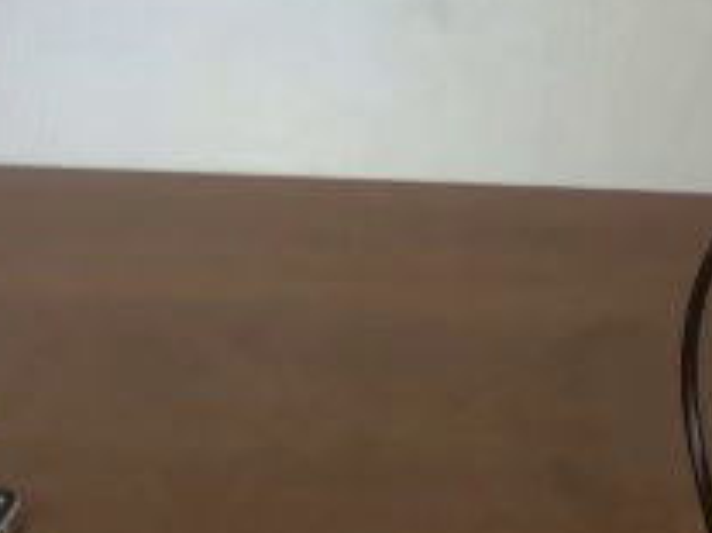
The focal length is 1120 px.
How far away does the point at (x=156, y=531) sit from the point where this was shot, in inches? 15.3
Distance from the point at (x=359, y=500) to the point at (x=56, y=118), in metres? 0.363
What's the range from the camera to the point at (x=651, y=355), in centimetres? 45.9
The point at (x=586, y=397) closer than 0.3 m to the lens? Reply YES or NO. NO.
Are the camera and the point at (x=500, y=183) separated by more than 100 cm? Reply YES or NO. NO.
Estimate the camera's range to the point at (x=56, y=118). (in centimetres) 67.3
